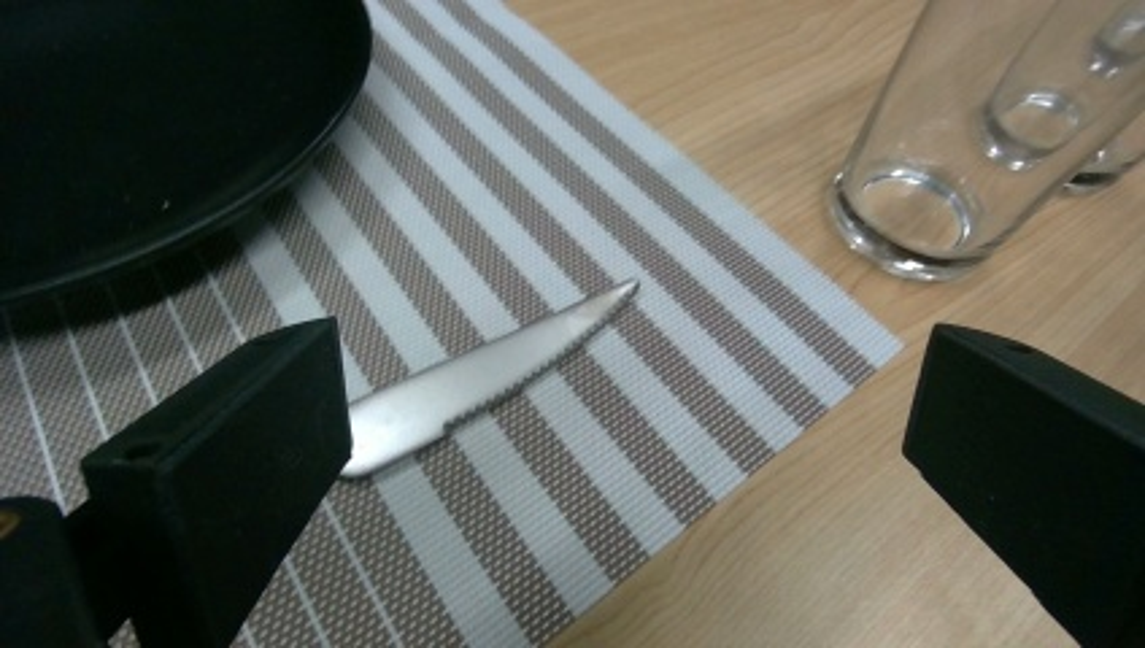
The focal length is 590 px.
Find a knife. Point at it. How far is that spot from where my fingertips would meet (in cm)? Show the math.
Where the fingertips would meet: at (622, 363), depth: about 11.4 cm
Knife: at (403, 417), depth: about 15.4 cm
Ahead = object depth - fingertip depth = 15.4 - 11.4 = 4.0 cm
Right of the fingertips: about -5.4 cm
Down from the fingertips: about 1.7 cm
Distance = sqrt(ahead^2 + right^2 + down^2) = sqrt(4.0^2 + (-5.4)^2 + 1.7^2) = 6.9 cm
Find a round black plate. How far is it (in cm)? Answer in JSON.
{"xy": [176, 101], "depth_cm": 21.6}
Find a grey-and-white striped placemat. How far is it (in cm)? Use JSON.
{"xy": [495, 195], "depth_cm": 20.7}
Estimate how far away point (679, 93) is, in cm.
24.8
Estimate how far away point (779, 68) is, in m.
0.26
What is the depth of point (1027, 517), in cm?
7.0
